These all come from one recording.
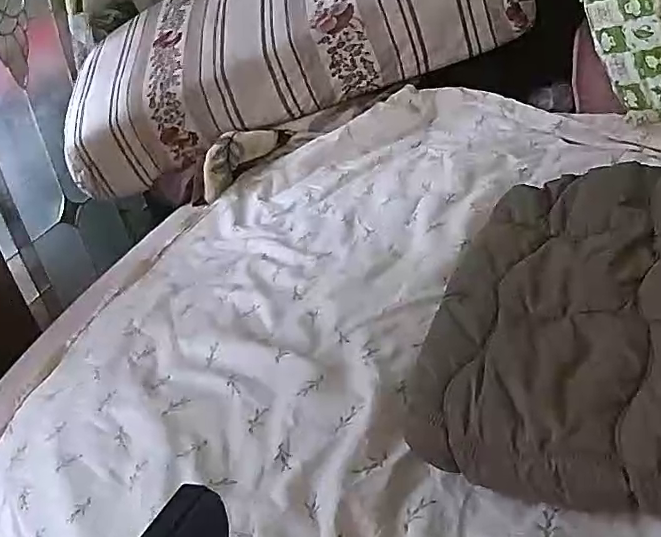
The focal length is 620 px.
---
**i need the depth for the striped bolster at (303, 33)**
Approximately 32.2 inches.

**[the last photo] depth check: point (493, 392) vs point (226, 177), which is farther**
Point (226, 177) is the farther one.

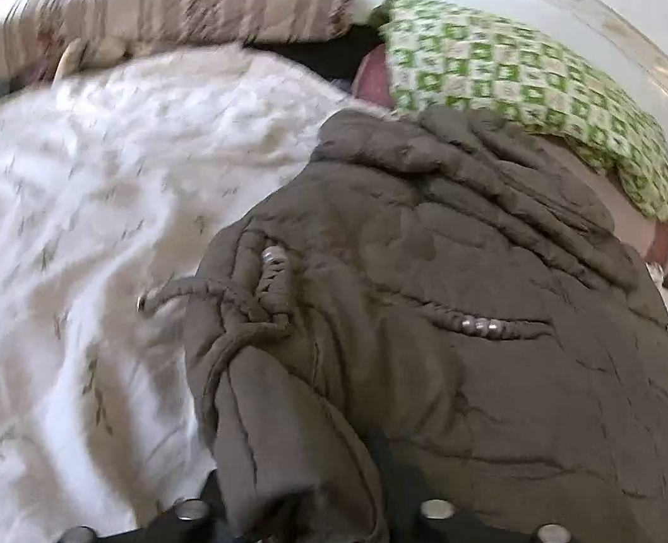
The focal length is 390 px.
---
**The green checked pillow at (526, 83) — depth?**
Roughly 22.2 inches.

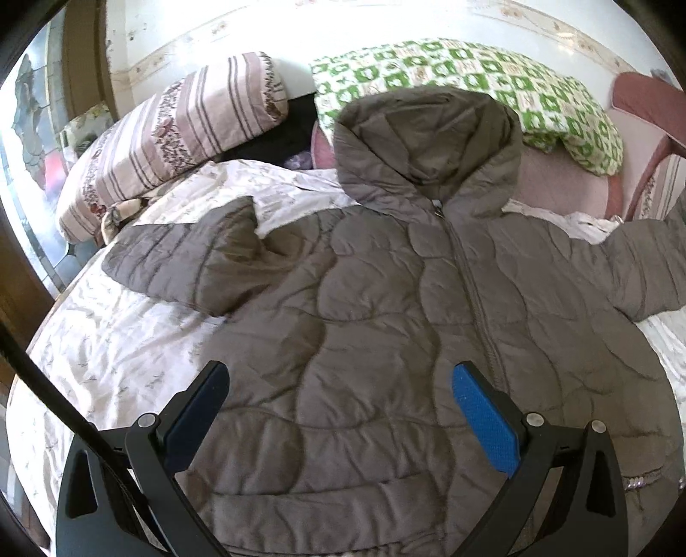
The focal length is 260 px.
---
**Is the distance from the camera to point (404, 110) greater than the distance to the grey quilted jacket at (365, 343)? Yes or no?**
yes

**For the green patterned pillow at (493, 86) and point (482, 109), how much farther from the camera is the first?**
2.5 inches behind.

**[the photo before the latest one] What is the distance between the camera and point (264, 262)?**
Somewhere near 6.0 inches.

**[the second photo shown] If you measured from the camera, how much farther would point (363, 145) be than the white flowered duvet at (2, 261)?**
It's 7.8 inches deeper.

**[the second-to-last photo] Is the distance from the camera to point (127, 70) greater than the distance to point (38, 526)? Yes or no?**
yes

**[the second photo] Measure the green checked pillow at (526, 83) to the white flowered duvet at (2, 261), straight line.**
Around 28.8 inches.

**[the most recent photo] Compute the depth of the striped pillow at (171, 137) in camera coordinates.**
It's 16.7 inches away.

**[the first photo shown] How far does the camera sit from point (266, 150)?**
The camera is 34.6 inches from point (266, 150).

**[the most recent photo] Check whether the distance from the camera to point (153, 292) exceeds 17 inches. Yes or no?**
no

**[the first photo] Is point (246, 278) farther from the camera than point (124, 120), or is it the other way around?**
Point (124, 120) is further.

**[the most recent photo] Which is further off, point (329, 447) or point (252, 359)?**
point (252, 359)

